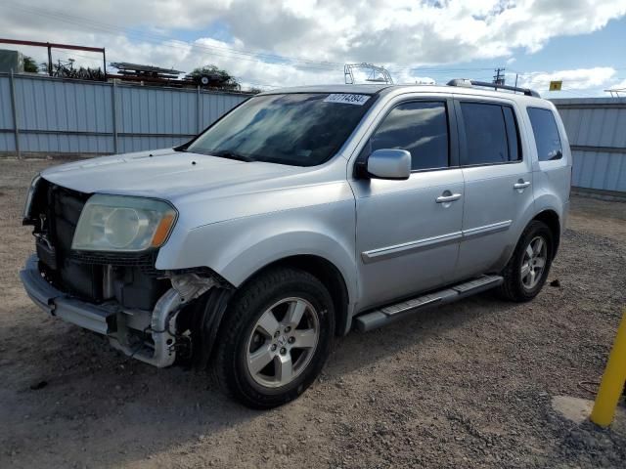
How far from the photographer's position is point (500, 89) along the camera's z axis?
5043 millimetres

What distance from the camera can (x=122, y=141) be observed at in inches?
669

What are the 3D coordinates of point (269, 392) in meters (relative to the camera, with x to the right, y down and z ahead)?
(-0.25, 0.91, 3.02)

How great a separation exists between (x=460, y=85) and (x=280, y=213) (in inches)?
95.4

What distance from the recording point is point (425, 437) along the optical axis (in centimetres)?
290

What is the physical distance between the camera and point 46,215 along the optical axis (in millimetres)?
3129

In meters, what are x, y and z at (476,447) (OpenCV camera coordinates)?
(0.88, 1.15, 2.82)

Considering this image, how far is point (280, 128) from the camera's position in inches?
145

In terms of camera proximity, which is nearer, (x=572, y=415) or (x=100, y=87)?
(x=572, y=415)

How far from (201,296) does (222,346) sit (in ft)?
0.93

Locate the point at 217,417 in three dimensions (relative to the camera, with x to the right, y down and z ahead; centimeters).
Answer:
(-55, 105, 300)

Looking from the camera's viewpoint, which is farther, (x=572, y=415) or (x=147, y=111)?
(x=147, y=111)

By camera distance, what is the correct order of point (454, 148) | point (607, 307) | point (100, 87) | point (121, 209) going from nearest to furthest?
1. point (121, 209)
2. point (454, 148)
3. point (607, 307)
4. point (100, 87)

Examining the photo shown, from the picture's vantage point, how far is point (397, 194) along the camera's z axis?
3.45m

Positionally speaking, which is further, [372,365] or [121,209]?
[372,365]

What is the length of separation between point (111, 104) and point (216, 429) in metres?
15.8

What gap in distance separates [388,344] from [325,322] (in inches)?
42.4

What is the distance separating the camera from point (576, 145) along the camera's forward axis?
46.0 feet

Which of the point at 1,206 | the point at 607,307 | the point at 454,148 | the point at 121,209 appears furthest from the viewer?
the point at 1,206

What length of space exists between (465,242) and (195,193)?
2.28m

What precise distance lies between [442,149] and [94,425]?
9.66 feet

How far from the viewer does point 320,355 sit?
3.23 m

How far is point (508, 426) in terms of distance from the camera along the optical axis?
3025mm
